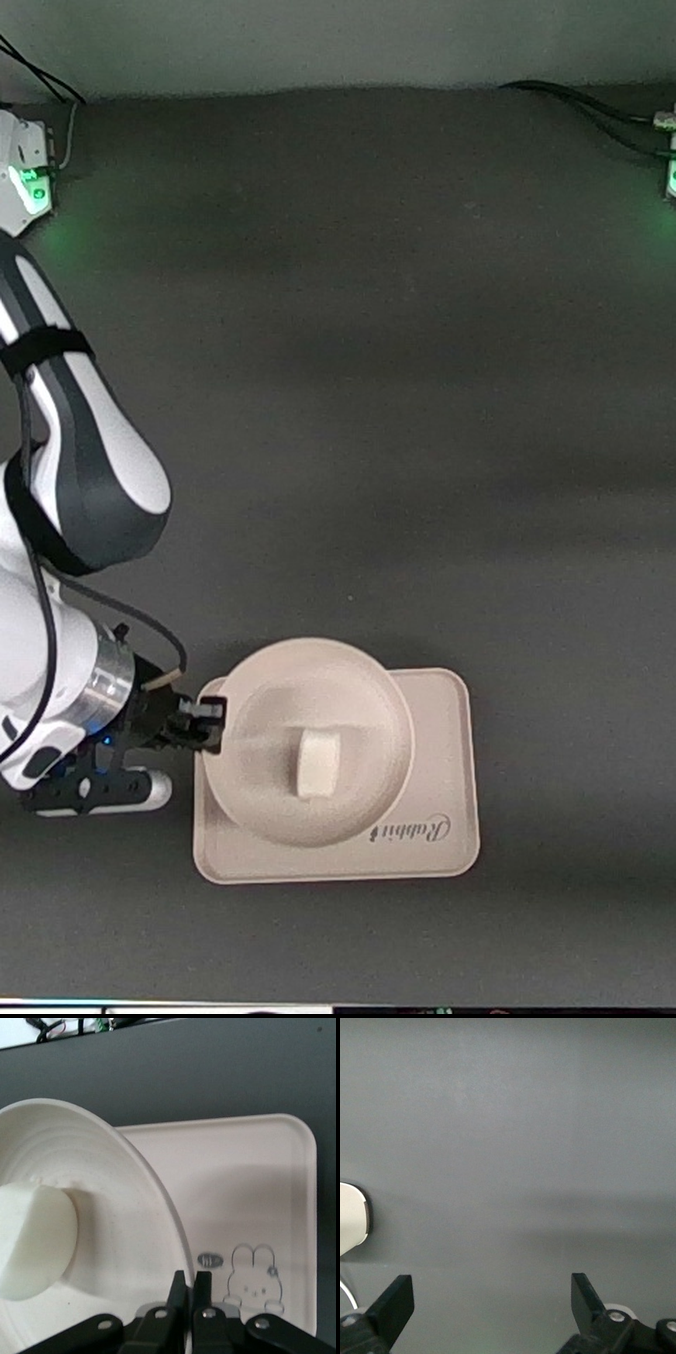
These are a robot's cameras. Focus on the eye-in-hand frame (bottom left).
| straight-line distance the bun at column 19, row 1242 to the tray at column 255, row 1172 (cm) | 20.8 |
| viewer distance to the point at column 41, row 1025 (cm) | 44.1 |
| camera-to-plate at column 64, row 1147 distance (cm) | 19.9 |
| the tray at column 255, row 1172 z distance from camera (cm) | 30.4 |
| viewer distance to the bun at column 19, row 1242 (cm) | 18.4 |
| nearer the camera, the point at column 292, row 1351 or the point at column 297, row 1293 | point at column 292, row 1351 |
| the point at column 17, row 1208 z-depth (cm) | 19.1 |
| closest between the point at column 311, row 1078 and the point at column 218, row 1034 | point at column 311, row 1078 |
